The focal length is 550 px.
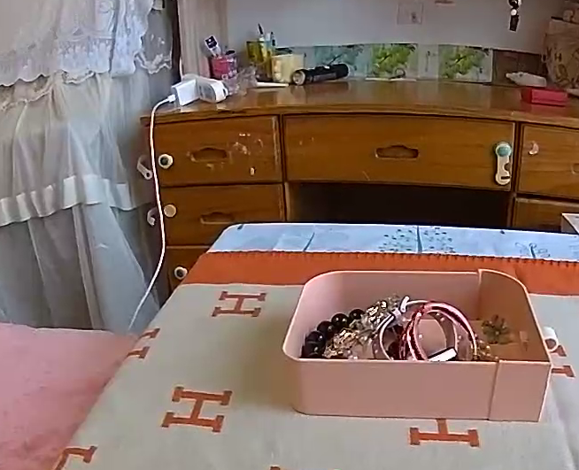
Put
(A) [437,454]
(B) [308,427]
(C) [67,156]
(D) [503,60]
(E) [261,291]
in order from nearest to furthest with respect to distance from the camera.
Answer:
1. (A) [437,454]
2. (B) [308,427]
3. (E) [261,291]
4. (C) [67,156]
5. (D) [503,60]

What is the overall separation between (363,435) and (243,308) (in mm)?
203

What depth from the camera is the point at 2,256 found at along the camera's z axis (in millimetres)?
1399

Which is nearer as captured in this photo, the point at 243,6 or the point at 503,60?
the point at 503,60

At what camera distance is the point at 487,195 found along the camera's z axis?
3.746 ft

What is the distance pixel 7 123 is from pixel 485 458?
1389 mm

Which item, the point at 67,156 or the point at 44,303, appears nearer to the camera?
the point at 67,156

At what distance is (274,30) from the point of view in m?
1.61

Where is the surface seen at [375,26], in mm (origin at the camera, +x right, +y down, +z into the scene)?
(235, -636, 1547)

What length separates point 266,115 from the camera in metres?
1.18

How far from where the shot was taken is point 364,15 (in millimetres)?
1540

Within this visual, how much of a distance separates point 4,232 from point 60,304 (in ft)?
0.85

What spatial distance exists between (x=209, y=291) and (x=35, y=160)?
37.18 inches

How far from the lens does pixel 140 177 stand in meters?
1.38

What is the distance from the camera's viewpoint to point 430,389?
33.3 centimetres

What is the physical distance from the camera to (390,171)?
1.16 metres

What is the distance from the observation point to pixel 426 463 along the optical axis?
0.999 ft

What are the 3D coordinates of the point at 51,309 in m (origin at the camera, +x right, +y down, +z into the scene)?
(-0.676, 0.177, 1.433)

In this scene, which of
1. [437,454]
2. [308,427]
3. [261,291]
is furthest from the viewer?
[261,291]

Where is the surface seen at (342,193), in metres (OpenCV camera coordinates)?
(0.121, -0.098, 1.274)

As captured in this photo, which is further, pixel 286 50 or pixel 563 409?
pixel 286 50

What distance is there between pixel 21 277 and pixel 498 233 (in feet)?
4.21

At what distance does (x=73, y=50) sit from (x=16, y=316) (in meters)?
0.76
